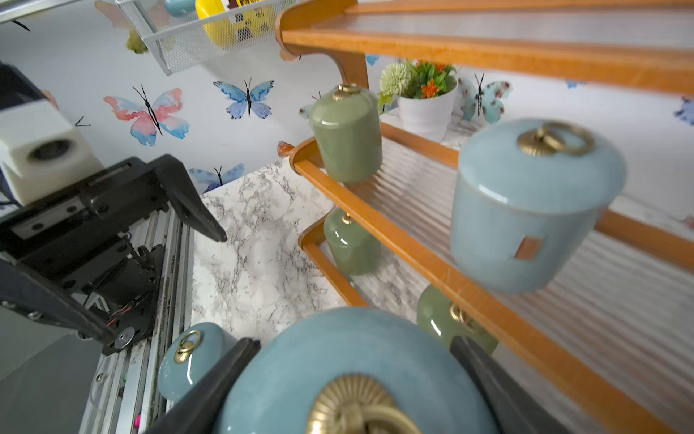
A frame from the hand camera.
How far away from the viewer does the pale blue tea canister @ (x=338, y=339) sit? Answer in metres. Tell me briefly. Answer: 0.069 meters.
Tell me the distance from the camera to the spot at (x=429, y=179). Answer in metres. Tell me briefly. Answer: Its depth is about 0.272 meters.
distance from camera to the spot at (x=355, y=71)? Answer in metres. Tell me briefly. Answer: 0.316 meters.
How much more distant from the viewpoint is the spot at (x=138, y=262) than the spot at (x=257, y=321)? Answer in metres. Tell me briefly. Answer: Something like 0.083 meters.
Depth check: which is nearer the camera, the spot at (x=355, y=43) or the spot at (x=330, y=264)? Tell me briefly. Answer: The spot at (x=355, y=43) is in front.
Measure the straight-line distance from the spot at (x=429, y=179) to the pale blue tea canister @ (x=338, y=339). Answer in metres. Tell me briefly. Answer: I'd say 0.234 meters.
